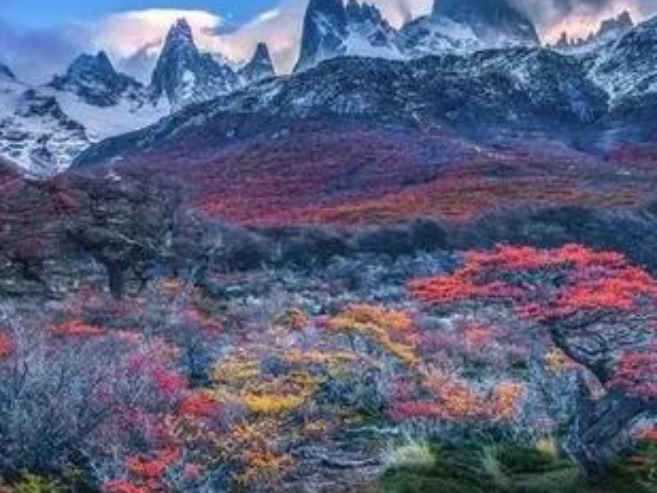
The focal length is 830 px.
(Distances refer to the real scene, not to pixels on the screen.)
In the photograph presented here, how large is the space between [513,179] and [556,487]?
56085 millimetres

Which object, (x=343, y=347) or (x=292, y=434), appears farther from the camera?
(x=343, y=347)

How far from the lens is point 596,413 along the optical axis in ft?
41.7

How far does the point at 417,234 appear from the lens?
46.5 m

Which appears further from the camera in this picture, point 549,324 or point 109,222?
point 109,222

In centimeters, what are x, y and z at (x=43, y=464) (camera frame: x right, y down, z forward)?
(-328, 255, 1048)

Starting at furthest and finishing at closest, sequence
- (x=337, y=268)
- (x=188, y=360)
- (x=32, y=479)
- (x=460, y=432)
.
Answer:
(x=337, y=268), (x=188, y=360), (x=460, y=432), (x=32, y=479)

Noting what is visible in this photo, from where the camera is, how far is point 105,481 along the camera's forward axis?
370 inches

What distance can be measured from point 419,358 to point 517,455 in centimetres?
597

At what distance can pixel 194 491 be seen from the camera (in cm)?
1006

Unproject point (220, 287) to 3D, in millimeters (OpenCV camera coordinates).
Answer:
(-4225, 1649, 34439)

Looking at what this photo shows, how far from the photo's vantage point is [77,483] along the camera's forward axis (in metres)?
10.3

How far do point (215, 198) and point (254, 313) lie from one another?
151 ft

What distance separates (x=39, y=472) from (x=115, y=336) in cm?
769

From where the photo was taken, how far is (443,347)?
883 inches

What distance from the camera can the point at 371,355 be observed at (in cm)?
1971

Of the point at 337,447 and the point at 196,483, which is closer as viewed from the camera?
the point at 196,483

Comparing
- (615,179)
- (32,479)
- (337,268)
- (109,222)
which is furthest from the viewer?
(615,179)

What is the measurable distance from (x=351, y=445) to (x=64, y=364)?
4981mm

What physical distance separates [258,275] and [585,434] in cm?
2803

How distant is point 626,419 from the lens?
1220cm

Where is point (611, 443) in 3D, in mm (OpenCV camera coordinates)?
(4399, 3084, 12510)

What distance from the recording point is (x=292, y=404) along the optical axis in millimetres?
12714
